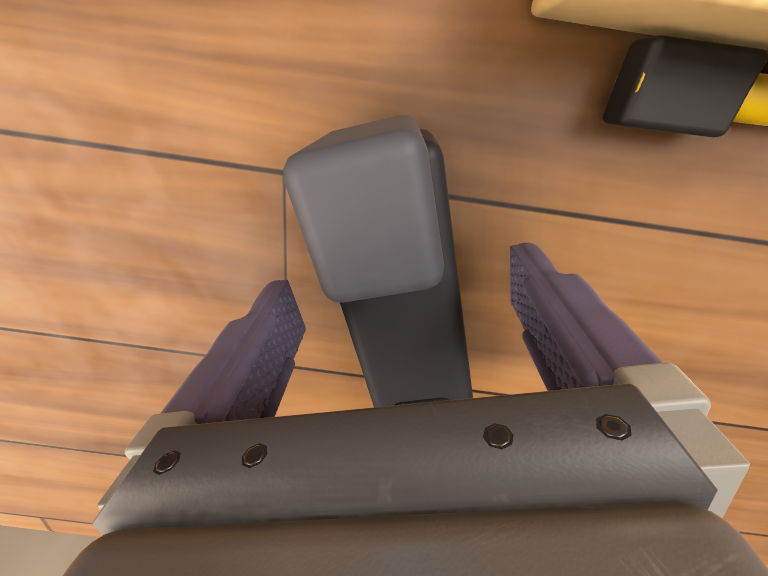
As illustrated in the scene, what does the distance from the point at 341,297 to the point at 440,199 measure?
4.8cm

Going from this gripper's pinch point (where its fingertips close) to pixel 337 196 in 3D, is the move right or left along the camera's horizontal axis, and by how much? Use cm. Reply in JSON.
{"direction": "left", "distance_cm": 1.9}

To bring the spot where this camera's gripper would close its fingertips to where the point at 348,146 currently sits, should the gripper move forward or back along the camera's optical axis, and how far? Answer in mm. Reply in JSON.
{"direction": "back", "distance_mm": 70}

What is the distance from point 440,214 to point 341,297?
4.6 centimetres

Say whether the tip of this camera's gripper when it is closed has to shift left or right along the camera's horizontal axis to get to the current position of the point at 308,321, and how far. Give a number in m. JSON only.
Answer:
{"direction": "left", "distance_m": 0.051}

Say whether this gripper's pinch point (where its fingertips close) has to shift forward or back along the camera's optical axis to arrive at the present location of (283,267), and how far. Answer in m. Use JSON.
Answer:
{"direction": "forward", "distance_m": 0.030}

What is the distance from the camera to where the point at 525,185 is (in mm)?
156

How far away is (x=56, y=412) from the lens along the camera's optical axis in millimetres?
253

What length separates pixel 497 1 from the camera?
125 mm

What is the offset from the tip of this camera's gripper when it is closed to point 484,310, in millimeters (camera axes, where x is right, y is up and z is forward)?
(49, -11, 38)

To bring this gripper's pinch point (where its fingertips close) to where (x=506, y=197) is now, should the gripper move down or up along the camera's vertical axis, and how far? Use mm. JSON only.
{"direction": "up", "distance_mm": 43}

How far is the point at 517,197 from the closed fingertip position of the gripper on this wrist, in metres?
0.070

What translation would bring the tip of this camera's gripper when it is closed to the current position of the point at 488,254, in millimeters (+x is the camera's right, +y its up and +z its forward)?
(46, 18, 21)

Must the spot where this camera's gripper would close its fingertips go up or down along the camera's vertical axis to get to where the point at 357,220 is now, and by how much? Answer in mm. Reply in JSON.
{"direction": "up", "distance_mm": 19}

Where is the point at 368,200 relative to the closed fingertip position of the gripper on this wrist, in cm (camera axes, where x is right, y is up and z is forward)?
(-1.1, 2.3, -6.6)

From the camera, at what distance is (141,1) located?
13.0 centimetres

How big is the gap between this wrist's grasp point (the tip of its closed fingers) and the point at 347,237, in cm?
6.5

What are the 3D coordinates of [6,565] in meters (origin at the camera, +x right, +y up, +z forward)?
(-1.794, -1.319, 1.641)

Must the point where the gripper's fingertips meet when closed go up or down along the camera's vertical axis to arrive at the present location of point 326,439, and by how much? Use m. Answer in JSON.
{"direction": "down", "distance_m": 0.027}

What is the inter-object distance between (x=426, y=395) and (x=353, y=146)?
4.71 inches
